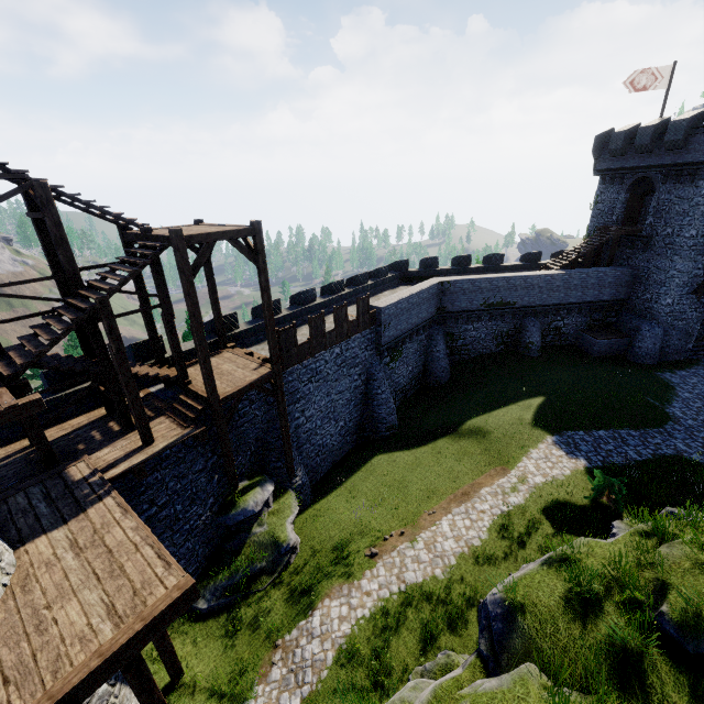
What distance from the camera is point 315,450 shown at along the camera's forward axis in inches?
807

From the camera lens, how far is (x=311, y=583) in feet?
44.7

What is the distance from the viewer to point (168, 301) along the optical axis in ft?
41.9

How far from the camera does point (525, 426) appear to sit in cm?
2138

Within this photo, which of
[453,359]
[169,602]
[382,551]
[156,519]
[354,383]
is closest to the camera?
[169,602]

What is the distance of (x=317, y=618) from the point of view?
39.5ft

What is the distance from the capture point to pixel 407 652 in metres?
10.9

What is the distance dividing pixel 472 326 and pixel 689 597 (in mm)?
23972

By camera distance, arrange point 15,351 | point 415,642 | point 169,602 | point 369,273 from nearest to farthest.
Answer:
point 169,602 → point 15,351 → point 415,642 → point 369,273

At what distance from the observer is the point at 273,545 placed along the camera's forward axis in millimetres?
14555

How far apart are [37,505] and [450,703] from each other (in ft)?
36.3

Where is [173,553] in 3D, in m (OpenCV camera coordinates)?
(-6.30, 7.12, 12.41)

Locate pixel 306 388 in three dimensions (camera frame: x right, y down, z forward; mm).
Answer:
(-2415, 1950, 18625)

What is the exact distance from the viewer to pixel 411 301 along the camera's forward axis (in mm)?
24406

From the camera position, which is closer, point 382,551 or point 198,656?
point 198,656

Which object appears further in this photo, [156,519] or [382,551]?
[382,551]

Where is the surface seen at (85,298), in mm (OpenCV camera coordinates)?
(-8218, -1644, 10844)

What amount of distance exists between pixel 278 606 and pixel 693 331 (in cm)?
3512

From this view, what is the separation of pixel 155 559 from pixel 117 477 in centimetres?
376

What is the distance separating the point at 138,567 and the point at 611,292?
35324 mm

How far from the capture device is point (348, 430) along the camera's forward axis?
22.8 metres

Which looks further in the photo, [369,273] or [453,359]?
[453,359]

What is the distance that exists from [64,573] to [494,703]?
30.1 ft
